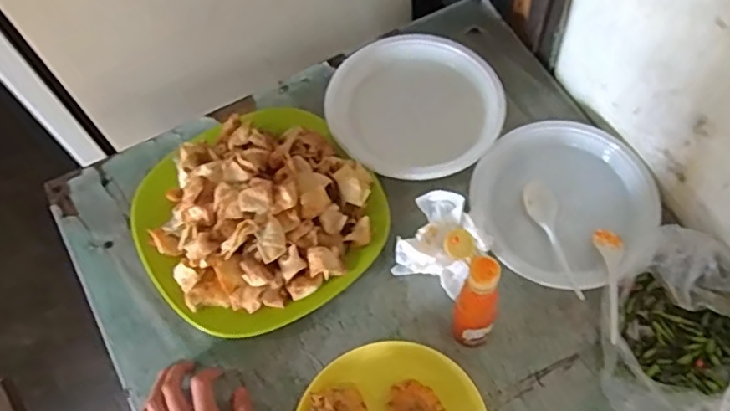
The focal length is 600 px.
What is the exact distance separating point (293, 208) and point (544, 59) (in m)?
0.394

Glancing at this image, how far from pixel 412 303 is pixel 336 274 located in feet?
0.280

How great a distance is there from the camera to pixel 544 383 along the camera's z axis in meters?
0.578

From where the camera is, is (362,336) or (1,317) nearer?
(362,336)

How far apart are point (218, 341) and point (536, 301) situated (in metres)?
0.330

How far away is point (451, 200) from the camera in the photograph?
62.1cm

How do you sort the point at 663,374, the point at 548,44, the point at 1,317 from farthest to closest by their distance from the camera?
1. the point at 1,317
2. the point at 548,44
3. the point at 663,374

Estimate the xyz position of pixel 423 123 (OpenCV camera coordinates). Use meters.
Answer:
(0.070, -0.096, 0.717)

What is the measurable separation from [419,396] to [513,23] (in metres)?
0.527

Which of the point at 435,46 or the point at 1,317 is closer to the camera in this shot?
the point at 435,46

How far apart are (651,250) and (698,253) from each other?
0.153ft

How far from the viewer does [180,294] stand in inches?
24.42

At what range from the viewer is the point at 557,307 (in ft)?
2.020

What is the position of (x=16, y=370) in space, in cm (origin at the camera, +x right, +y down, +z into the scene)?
(-79.7, 38.4, 147.3)

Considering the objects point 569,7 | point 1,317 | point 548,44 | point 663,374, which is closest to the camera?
point 663,374

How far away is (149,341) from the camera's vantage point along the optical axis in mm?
635

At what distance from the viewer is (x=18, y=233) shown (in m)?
1.649

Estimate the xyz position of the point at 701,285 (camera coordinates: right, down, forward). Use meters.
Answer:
(0.348, 0.081, 0.586)

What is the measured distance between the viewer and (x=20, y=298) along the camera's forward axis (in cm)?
157.5

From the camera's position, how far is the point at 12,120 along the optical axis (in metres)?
1.724

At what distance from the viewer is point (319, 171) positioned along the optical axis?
646mm

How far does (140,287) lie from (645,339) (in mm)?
531

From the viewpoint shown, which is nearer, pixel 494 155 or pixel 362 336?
pixel 362 336
